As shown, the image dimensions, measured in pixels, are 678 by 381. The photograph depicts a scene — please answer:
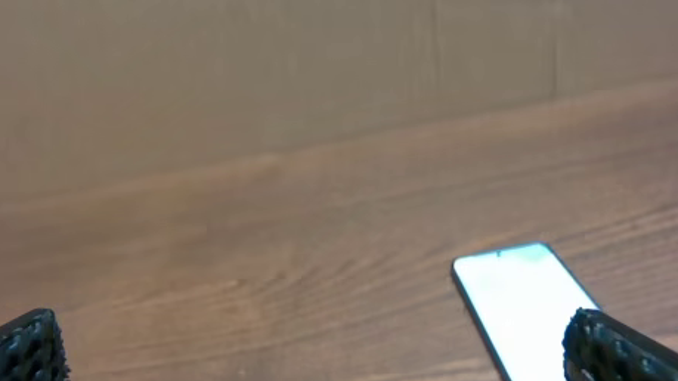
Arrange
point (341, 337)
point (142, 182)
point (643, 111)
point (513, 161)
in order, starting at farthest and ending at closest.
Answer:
point (142, 182)
point (643, 111)
point (513, 161)
point (341, 337)

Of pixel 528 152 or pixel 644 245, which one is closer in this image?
pixel 644 245

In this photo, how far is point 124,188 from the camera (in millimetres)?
615

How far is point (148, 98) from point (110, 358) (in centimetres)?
34.6

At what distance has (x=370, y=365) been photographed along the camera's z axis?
1.050 ft

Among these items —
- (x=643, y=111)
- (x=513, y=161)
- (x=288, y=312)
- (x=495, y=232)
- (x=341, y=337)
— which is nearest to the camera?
(x=341, y=337)

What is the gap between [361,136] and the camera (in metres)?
0.631

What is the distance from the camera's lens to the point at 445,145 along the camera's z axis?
57.1 cm

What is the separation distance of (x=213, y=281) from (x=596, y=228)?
321 mm

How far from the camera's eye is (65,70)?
56.5 centimetres

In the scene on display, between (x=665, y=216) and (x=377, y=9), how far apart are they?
0.361 meters

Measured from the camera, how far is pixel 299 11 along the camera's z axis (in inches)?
22.11

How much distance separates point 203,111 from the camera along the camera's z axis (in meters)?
0.606

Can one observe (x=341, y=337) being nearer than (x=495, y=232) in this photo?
Yes

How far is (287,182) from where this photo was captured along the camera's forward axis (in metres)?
0.554

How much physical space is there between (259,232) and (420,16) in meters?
0.324

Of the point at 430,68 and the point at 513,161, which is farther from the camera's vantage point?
the point at 430,68

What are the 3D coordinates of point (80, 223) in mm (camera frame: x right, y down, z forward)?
(-307, 40, 550)

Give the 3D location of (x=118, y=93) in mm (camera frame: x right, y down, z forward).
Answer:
(-280, -123, 585)

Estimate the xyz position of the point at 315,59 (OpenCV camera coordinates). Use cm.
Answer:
(-3.0, -16.2, 59.0)

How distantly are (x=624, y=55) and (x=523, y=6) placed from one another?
0.151m

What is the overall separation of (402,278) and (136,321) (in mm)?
220

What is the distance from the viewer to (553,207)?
1.427 feet
